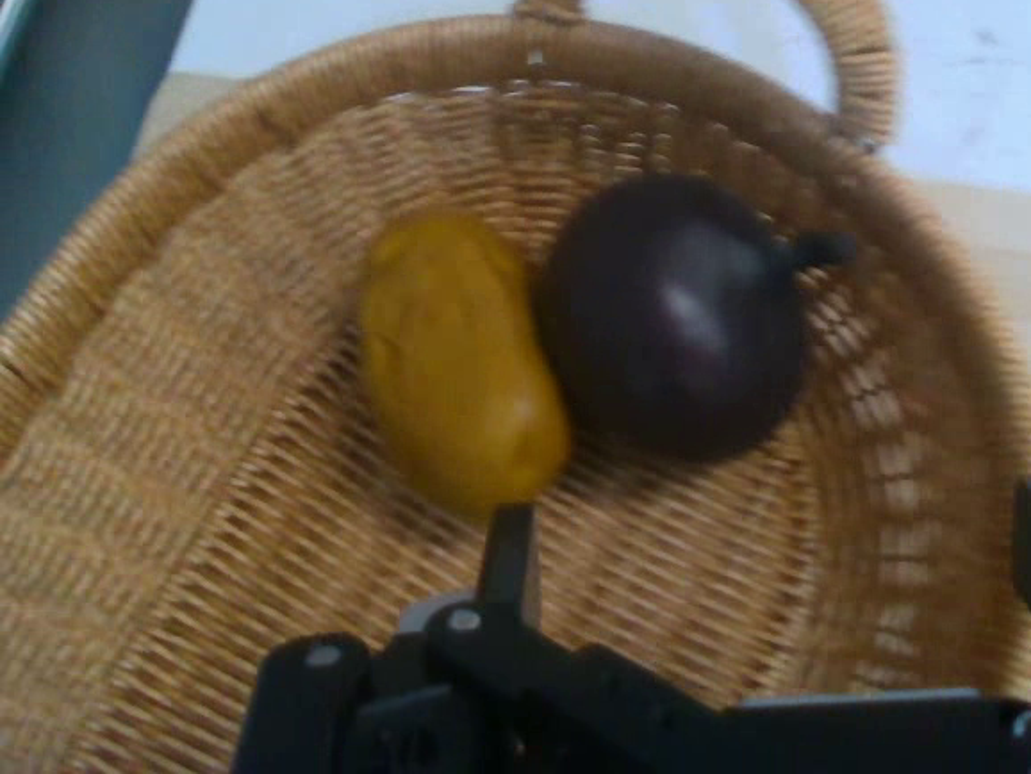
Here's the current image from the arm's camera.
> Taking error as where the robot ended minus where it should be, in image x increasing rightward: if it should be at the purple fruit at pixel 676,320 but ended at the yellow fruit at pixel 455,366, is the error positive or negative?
negative
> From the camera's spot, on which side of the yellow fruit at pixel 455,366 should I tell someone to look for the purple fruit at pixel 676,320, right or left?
right
